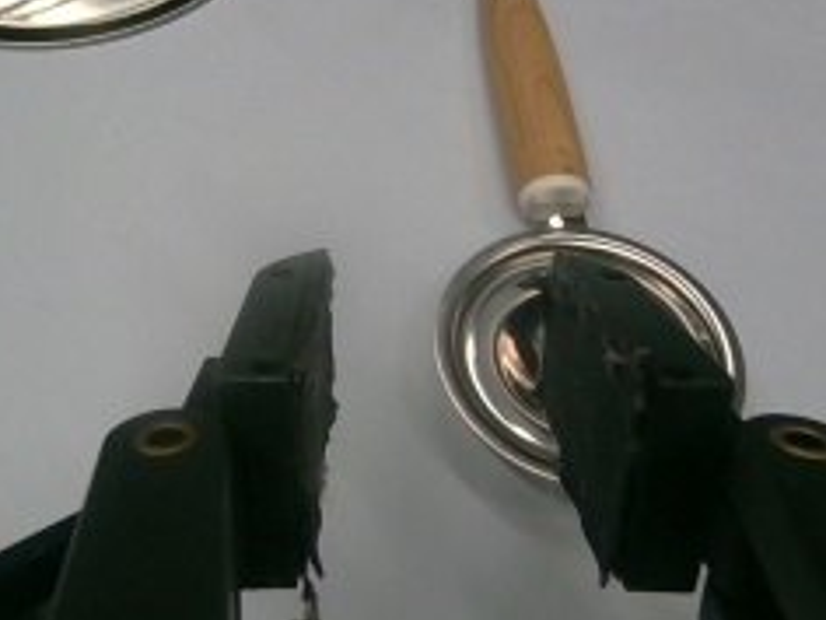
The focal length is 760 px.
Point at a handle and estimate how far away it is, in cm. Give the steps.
Pixel: (530, 96)
Endpoints: (493, 97), (565, 80)
Size in the image = √((565 − 493)² + (97 − 80)²) = 74 px
Physical size ≈ 2.2 cm
Distance from the camera = focal length × physical size / size in the image = 760 × 2.2 / 74 = 22.6 cm
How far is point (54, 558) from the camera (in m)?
0.066
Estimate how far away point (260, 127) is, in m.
0.241
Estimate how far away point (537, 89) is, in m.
0.227
